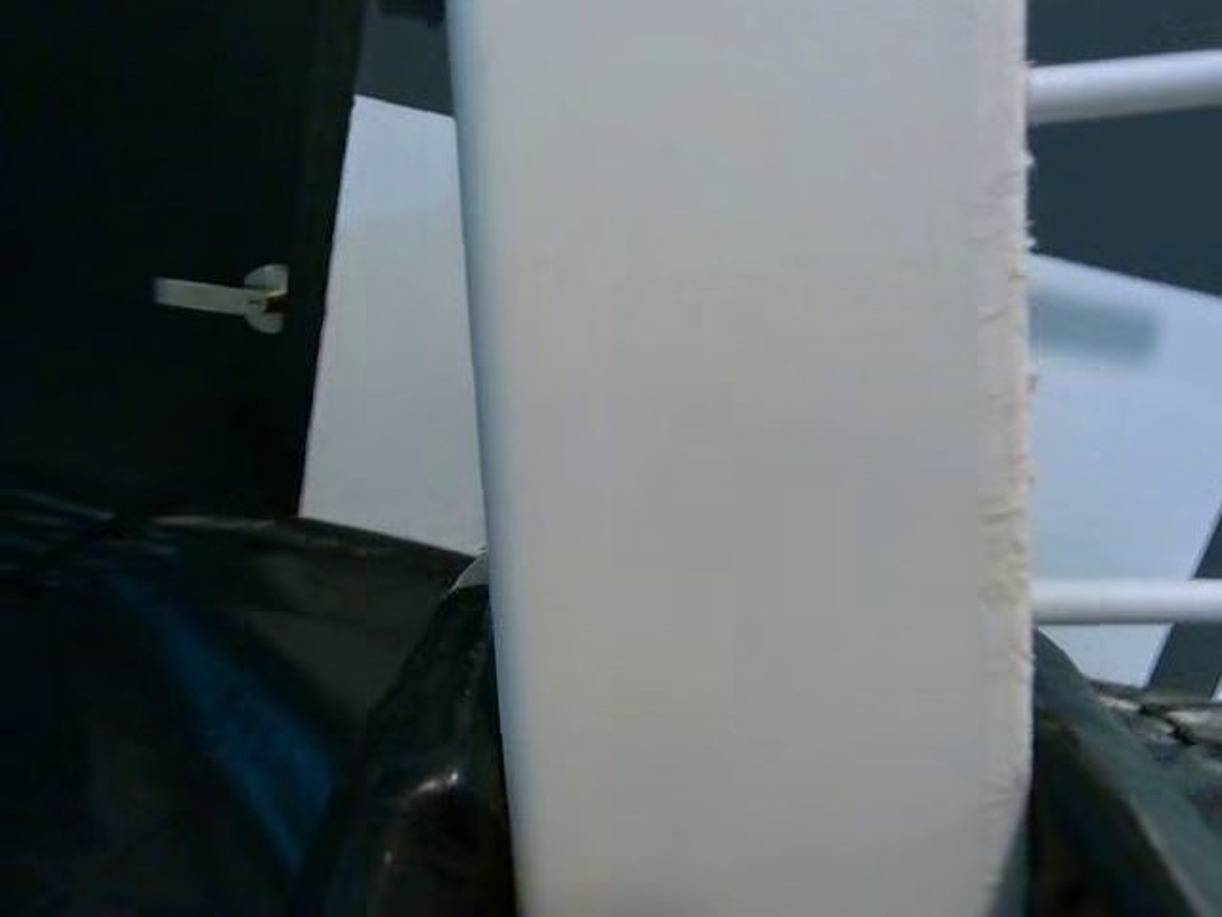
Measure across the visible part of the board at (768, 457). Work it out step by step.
True size ~ 4.1 cm
Opposite edges: (482, 460), (1026, 455)
Apparent size = sqrt((1026 - 482)**2 + (460 - 455)**2) = 544 px
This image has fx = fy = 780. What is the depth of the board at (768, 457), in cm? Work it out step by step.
Distance from the camera = focal length * true size / apparent size = 780 * 4.1 / 544 = 5.9 cm
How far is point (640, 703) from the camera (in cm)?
5.9
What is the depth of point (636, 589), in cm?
5.9
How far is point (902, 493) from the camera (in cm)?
5.8
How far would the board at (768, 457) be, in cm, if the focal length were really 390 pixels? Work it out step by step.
Distance from the camera = focal length * true size / apparent size = 390 * 4.1 / 544 = 2.9 cm
